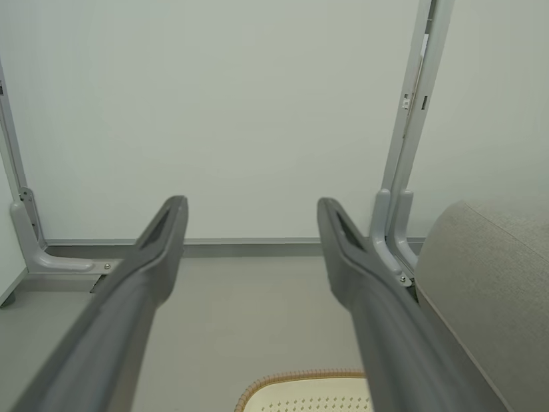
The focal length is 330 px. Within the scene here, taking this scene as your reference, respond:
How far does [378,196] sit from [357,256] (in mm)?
904

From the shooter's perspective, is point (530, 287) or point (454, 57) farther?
point (454, 57)

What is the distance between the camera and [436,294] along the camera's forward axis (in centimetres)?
70.0

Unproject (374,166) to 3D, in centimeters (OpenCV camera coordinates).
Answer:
(27.0, -10.9, 91.4)

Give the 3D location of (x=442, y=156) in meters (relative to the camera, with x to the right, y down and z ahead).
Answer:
(0.458, -0.136, 0.932)

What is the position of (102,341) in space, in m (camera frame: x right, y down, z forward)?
(-0.033, 0.026, 0.060)

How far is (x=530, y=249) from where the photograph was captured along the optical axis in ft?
1.76

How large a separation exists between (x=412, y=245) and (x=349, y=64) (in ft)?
1.86

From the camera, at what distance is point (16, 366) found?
0.61 m

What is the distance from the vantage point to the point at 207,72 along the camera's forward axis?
0.73 m

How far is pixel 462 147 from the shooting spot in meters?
0.93

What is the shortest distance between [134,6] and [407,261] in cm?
91.9

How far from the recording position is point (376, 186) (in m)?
0.94

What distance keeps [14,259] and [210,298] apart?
46.7 cm

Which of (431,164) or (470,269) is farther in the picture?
(431,164)

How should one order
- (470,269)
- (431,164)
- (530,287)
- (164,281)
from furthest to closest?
(431,164) → (470,269) → (530,287) → (164,281)

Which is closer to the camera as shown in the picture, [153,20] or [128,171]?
[153,20]

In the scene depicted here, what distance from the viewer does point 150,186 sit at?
83.1cm

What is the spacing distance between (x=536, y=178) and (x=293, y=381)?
0.96 meters

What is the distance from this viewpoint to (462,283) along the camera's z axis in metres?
0.63

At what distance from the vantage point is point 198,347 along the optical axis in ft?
2.30

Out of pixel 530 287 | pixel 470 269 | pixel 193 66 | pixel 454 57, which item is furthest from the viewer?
pixel 454 57

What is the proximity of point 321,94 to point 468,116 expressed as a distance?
1.331 ft
